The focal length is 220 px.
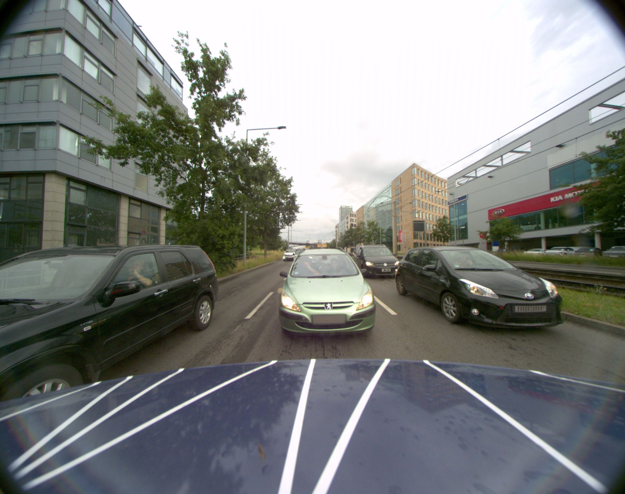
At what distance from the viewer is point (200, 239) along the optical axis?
12344 mm

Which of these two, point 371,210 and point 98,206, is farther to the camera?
point 371,210

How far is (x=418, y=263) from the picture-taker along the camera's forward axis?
5.76 meters

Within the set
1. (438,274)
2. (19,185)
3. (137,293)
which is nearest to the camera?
(137,293)

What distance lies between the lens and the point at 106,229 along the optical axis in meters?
18.8

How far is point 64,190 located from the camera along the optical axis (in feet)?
51.4

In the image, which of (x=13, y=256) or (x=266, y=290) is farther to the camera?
(x=13, y=256)

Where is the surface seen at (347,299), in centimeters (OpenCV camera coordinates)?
(55, 83, 361)

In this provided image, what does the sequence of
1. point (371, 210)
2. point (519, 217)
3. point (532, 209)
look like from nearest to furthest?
point (371, 210) → point (532, 209) → point (519, 217)

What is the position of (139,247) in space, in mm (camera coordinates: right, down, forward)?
(-17621, -220, 22223)

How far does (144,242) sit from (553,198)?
173ft

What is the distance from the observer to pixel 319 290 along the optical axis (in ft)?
13.0

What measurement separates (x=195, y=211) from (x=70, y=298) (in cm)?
1209

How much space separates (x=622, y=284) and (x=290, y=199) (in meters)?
25.3

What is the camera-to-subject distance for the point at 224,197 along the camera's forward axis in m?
11.2

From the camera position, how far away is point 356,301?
11.9 feet

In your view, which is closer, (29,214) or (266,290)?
(266,290)

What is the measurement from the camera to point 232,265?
534 inches

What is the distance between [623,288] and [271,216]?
81.7ft

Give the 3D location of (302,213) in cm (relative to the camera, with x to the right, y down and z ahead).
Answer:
(-138, -447, 2741)

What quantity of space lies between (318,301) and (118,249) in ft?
79.4

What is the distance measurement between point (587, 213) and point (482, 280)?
24.7m

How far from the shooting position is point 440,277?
478 centimetres
